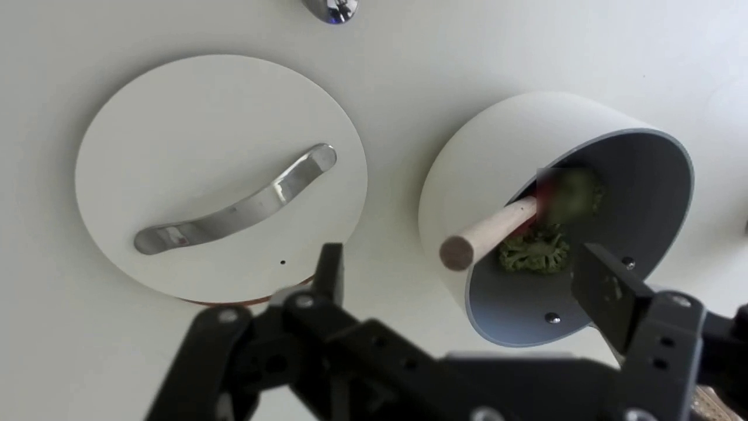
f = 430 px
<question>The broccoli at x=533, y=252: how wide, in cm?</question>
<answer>Just about 4.3 cm.</answer>
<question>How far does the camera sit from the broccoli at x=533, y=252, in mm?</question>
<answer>429 mm or so.</answer>
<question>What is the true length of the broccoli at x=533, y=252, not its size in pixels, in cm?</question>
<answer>Roughly 6.9 cm.</answer>
